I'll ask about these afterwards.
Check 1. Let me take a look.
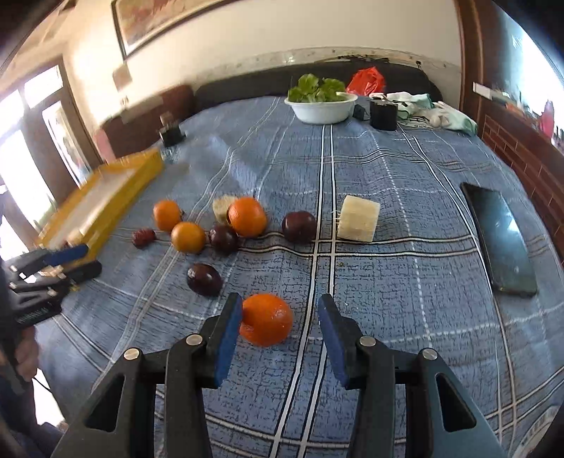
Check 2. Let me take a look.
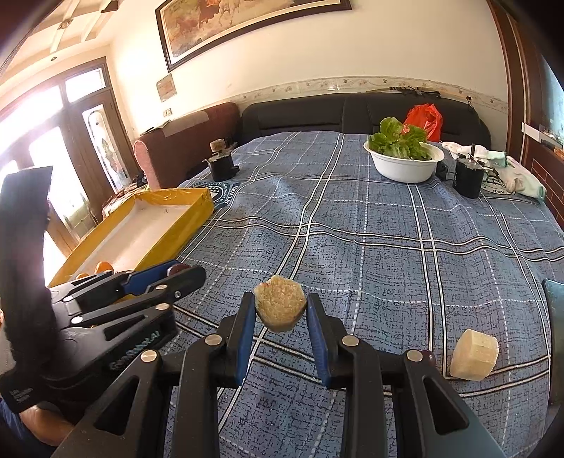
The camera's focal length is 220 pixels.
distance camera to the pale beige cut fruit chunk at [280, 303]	12cm
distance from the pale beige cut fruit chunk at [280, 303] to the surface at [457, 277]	19cm
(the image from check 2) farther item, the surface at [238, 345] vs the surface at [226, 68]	the surface at [226, 68]
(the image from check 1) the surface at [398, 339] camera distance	12cm
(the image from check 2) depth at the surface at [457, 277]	17cm
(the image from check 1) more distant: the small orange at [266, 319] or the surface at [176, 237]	the surface at [176, 237]
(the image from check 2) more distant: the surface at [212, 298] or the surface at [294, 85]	the surface at [294, 85]
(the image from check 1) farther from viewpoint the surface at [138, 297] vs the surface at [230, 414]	the surface at [138, 297]
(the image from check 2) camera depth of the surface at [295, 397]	13cm
